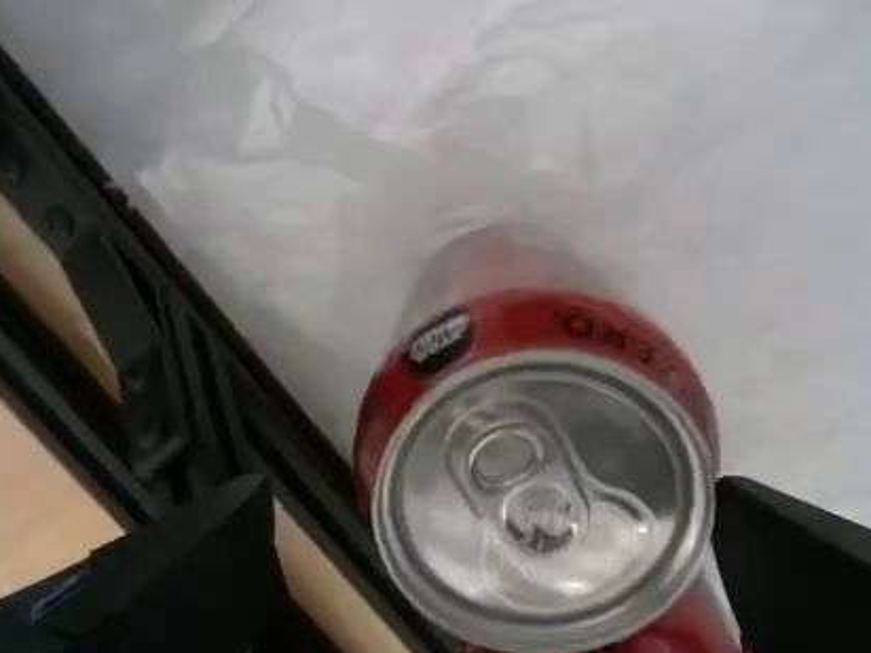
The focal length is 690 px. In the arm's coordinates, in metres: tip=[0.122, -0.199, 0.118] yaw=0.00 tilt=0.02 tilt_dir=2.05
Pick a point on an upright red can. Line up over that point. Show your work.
Upright red can: at (538, 497)
Spot straight below the gripper: (466, 475)
Error right in the picture ≈ 0.012 m
Error up in the picture ≈ -0.004 m
Picture right, in the arm's axes = (cos(yaw), sin(yaw)) = (cos(0.00), sin(0.00)) = (1.000, 0.000)
Picture up, in the arm's axes = (-sin(yaw), cos(yaw)) = (0.000, 1.000)
Move = error right * picture right + error up * picture up = 0.012 * (1.000, 0.000) + (-0.004) * (0.000, 1.000) = (0.012, -0.004) m
Target = tip + move = (0.122, -0.199) + (0.012, -0.004) = (0.134, -0.203) m
Distance to move = sqrt(0.012^2 + (-0.004)^2) = 0.013 m
Lined up already (within 0.02 m)? 0.013 < 0.02, so yes
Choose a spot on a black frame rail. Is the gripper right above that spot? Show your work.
Black frame rail: at (130, 360)
Spot straight below the gripper: (466, 475)
Error right in the picture ≈ -0.092 m
Error up in the picture ≈ -0.003 m
Picture right, in the arm's axes = (cos(yaw), sin(yaw)) = (cos(0.00), sin(0.00)) = (1.000, 0.000)
Picture up, in the arm's axes = (-sin(yaw), cos(yaw)) = (0.000, 1.000)
Move = error right * picture right + error up * picture up = -0.092 * (1.000, 0.000) + (-0.003) * (0.000, 1.000) = (-0.092, -0.003) m
Target = tip + move = (0.122, -0.199) + (-0.092, -0.003) = (0.030, -0.202) m
Distance to move = sqrt((-0.092)^2 + (-0.003)^2) = 0.092 m
Lined up (within 0.02 m)? 0.092 >= 0.02, so no
